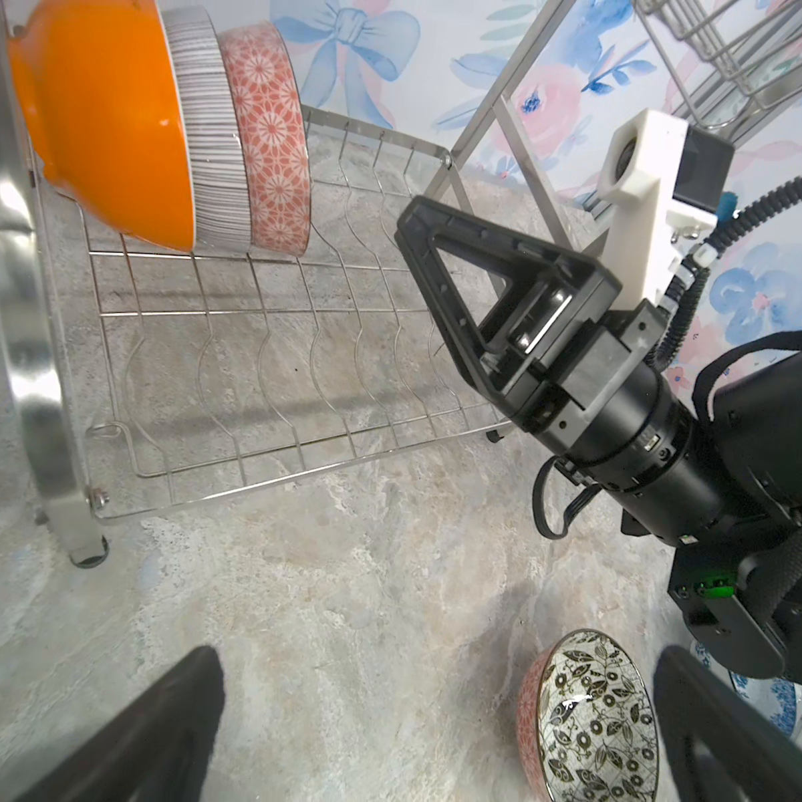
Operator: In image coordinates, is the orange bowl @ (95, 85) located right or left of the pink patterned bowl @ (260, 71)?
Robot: left
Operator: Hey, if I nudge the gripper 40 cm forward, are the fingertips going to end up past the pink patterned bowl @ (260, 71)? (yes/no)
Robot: yes
